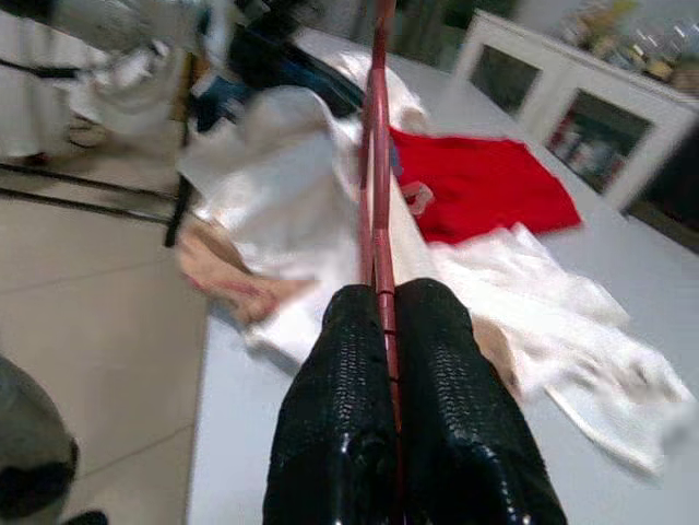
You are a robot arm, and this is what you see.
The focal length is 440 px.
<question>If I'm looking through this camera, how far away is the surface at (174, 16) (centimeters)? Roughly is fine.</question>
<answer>30 cm</answer>
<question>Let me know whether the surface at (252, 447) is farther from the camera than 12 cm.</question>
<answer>yes</answer>
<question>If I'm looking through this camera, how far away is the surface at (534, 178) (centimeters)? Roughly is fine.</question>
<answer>71 cm</answer>
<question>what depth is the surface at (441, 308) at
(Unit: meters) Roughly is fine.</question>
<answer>0.08 m</answer>
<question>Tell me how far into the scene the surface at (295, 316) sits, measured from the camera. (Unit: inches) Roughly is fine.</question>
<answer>12 in</answer>
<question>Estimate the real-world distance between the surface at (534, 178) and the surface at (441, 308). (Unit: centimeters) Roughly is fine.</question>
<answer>70 cm</answer>
